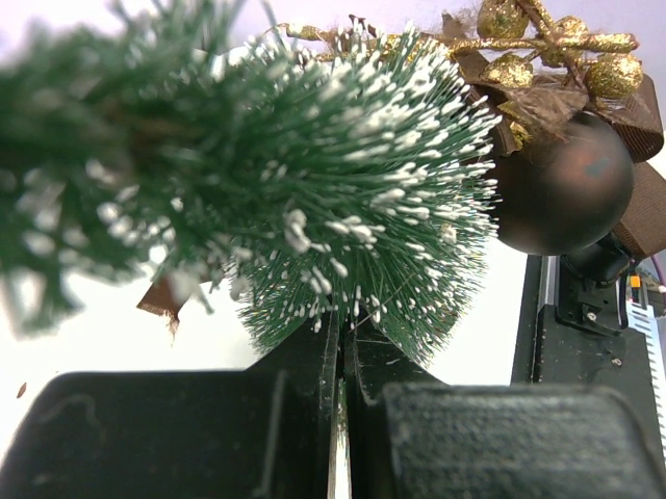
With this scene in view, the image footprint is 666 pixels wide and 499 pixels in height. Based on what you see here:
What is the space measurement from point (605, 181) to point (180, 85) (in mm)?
116

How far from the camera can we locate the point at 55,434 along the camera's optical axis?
3.1 centimetres

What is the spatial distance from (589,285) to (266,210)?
1.720ft

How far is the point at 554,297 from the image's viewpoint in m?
0.486

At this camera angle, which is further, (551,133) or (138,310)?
(138,310)

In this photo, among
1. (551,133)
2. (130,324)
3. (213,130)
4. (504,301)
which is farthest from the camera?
(504,301)

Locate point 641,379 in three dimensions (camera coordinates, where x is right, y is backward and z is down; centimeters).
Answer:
(31.9, -42.2, 13.7)

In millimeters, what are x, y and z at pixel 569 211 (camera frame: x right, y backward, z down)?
(71, -123, -12)

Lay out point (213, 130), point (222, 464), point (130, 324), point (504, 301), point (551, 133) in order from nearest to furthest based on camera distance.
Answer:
point (222, 464)
point (213, 130)
point (551, 133)
point (130, 324)
point (504, 301)

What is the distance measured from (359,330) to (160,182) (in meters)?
0.058

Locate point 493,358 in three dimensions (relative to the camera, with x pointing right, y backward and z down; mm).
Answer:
(165, -429, 115)

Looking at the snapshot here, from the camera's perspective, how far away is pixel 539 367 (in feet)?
1.392

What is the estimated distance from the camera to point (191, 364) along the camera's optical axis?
389 millimetres

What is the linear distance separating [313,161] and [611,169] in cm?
9.3

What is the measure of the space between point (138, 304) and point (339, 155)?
0.410 m

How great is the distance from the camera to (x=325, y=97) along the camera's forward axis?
8.0 cm

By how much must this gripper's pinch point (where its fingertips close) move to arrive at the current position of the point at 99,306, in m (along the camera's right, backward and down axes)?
(-0.249, -0.269, 0.039)

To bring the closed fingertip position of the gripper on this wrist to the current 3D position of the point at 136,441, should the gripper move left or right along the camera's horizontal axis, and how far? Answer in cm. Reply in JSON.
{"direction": "left", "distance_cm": 1.6}

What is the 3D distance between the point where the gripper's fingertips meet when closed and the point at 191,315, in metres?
0.318

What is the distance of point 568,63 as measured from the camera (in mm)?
120

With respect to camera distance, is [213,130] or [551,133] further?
[551,133]

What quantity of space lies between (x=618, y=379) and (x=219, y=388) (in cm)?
50.6

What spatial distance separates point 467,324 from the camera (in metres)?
0.454

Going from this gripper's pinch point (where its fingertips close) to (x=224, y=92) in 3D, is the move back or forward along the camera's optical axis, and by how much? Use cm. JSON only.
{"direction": "back", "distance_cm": 7.5}

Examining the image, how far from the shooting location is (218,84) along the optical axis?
74 mm

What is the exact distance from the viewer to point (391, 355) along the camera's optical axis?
87 mm

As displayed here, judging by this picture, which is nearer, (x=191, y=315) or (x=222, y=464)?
(x=222, y=464)
